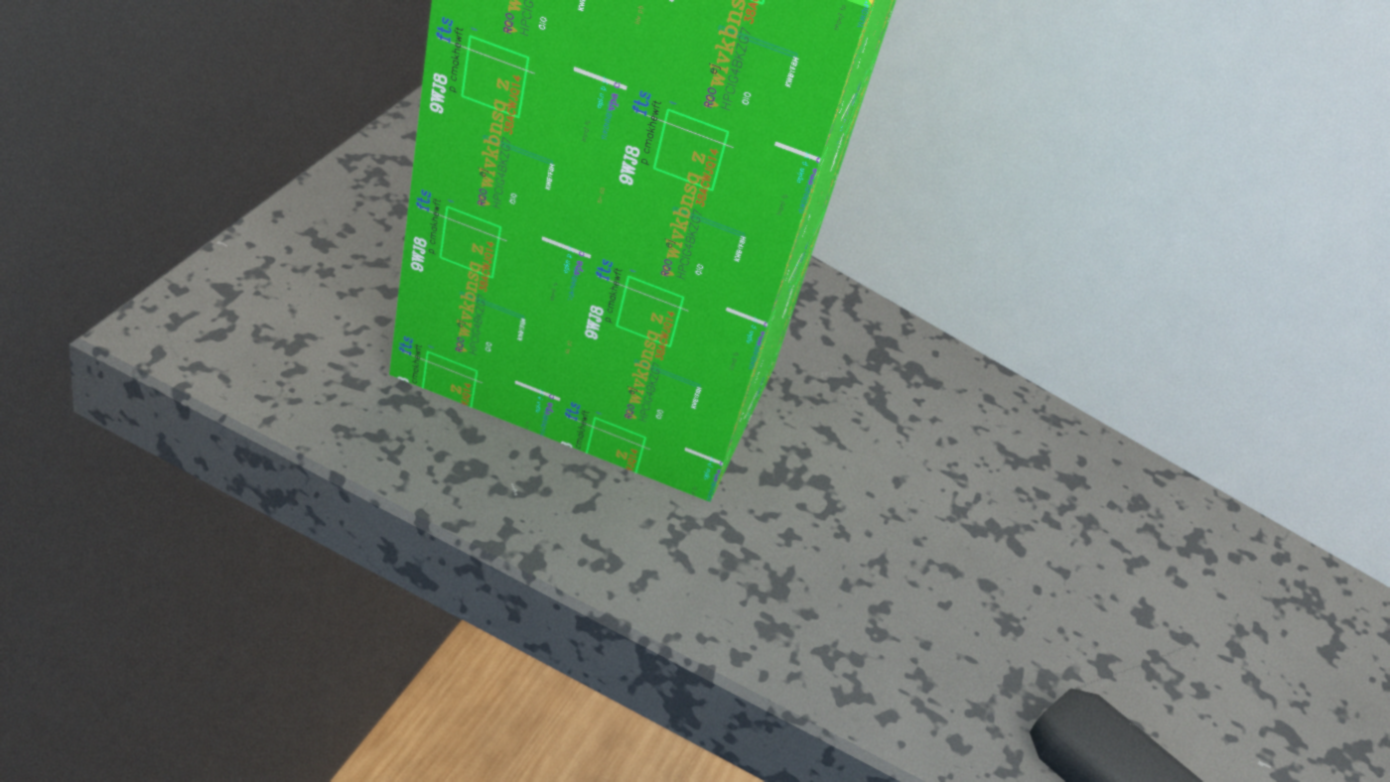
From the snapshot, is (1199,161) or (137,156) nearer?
(1199,161)

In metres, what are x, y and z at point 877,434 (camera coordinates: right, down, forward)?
(0.055, 0.013, 0.478)

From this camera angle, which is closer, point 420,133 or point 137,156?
point 420,133

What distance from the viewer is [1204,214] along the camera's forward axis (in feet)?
1.482

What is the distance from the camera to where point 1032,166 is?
1.557 feet

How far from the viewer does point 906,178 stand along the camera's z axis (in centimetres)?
50.1

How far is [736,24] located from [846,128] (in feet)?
0.210

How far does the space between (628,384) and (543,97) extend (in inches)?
3.32

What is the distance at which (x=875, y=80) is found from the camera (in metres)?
0.491

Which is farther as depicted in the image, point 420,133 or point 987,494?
point 987,494

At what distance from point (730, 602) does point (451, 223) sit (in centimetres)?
12.2

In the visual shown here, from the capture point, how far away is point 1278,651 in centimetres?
44.7

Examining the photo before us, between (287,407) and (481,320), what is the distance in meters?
0.059

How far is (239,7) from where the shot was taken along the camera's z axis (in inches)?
27.59

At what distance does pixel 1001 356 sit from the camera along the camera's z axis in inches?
20.25

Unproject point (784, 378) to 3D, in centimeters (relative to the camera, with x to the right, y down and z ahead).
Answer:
(2.8, -0.4, 48.8)

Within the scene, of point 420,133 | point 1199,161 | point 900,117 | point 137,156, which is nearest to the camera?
point 420,133

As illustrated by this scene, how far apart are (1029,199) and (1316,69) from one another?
0.093m

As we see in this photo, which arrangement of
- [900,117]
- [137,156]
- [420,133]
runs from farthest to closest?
[137,156] → [900,117] → [420,133]

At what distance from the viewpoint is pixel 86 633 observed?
0.830 meters

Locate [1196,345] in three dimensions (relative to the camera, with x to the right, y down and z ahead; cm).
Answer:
(14.9, -1.3, 47.3)

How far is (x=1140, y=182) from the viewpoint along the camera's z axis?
458 millimetres

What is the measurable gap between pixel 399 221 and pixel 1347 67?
0.917 feet
